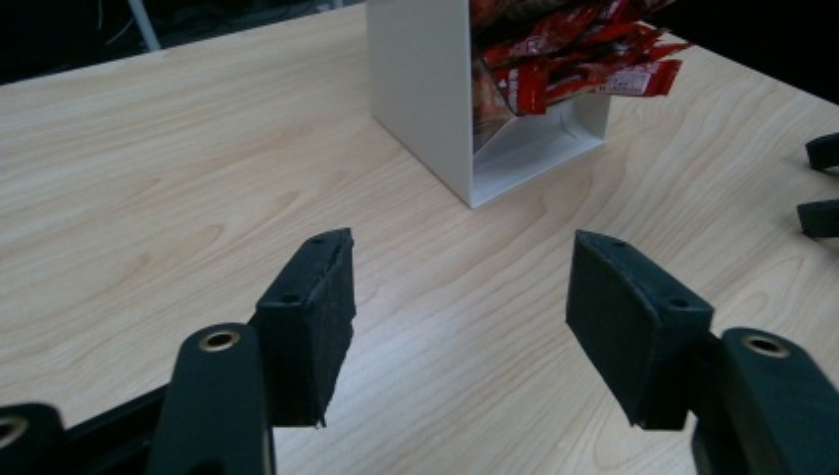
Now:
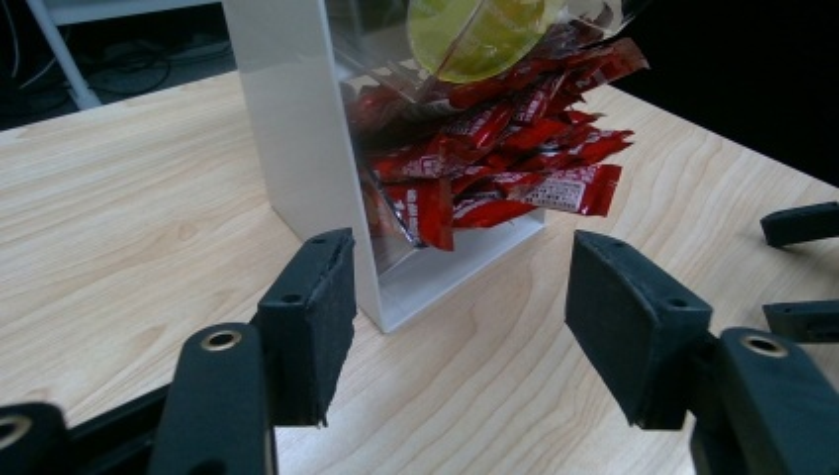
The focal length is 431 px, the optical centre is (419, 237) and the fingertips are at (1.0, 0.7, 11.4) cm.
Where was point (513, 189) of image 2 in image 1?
[593, 73]
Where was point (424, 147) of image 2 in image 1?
[528, 33]
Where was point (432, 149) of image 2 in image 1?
[536, 31]
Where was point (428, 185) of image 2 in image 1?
[528, 64]
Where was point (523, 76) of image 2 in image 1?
out of view
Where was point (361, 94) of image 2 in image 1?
out of view
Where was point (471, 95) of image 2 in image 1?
out of view
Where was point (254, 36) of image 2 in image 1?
out of view
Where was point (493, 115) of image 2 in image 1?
[582, 11]
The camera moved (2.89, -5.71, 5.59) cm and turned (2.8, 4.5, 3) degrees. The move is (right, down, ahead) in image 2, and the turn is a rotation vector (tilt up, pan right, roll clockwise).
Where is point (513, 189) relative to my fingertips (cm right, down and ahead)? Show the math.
Same point in image 1: (593, 73)
Lens distortion: small
With the camera's turn undone = (593, 73) rotated by (-2.8, -4.5, -3) degrees = (544, 93)
Parallax in y = 93 - 189 = -96 px
Pixels from centre = 93 - 237 = -144 px
Depth = (focal length × move down - pixels from centre × move ahead) / parallax = (431 × (-5.71) - (-144) × 5.59) / (-96) = (-2461.01 - (-804.96)) / (-96) = -1656.05 / (-96) = 17.3 cm
Right of the camera = (x - centre x) × depth / focal length = (513 - 419) × 17.3 / 431 = 3.8 cm
Down from the camera = (y - centre y) × depth / focal length = (189 - 237) × 17.3 / 431 = -1.9 cm
Offset = (right, down, depth) - fingertips = (3.8, -1.9, 17.3) - (1.0, 0.7, 11.4) = (2.8, -2.6, 5.9) cm
Between the fingers? no
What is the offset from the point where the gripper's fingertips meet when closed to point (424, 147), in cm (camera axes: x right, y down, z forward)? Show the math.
Same point in image 1: (528, 33)
Lens distortion: small
With the camera's turn undone = (528, 33) rotated by (-2.8, -4.5, -3) degrees = (481, 57)
Parallax in y = 57 - 147 = -90 px
Pixels from centre = 57 - 237 = -180 px
Depth = (focal length × move down - pixels from centre × move ahead) / parallax = (431 × (-5.71) - (-180) × 5.59) / (-90) = (-2461.01 - (-1006.2)) / (-90) = -1454.81 / (-90) = 16.2 cm
Right of the camera = (x - centre x) × depth / focal length = (424 - 419) × 16.2 / 431 = 0.2 cm
Down from the camera = (y - centre y) × depth / focal length = (147 - 237) × 16.2 / 431 = -3.4 cm
Offset = (right, down, depth) - fingertips = (0.2, -3.4, 16.2) - (1.0, 0.7, 11.4) = (-0.8, -4.1, 4.8) cm
Between the fingers? no
